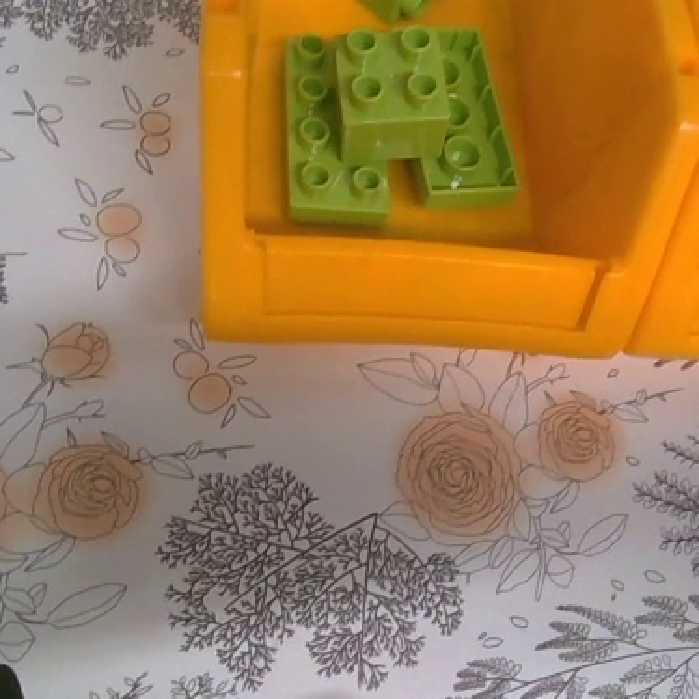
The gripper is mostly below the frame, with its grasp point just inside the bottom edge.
Q: Could you tell me how far to the left or right the orange bins seen at <412, 291> is from the fingers? Give it in mm. A rough figure will do.
A: right 11
Q: Along the approach axis only, how far from the fingertips to the orange bins seen at <412, 291>? Give it in mm. A rough figure will do. Just the number.
A: 117
